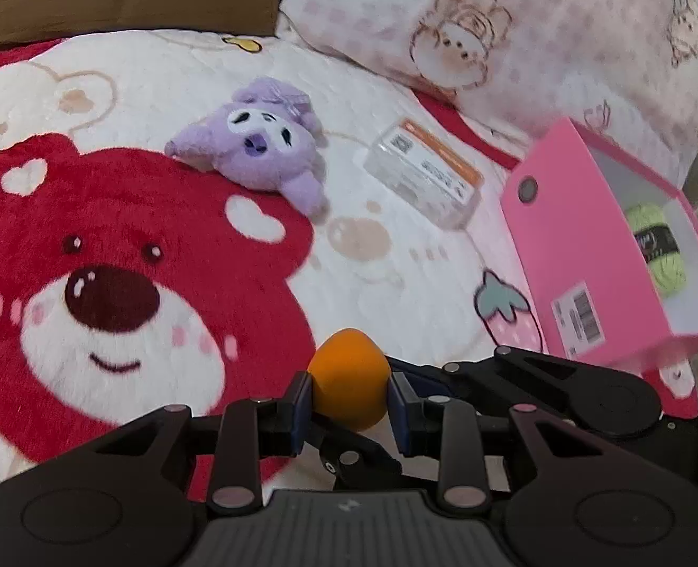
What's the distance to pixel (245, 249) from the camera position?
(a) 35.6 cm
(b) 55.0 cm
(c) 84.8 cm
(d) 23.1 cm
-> d
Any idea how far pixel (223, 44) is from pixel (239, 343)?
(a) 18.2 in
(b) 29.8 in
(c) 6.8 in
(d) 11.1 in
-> d
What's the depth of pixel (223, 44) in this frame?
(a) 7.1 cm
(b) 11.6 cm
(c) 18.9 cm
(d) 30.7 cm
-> d
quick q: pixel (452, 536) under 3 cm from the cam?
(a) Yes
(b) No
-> b
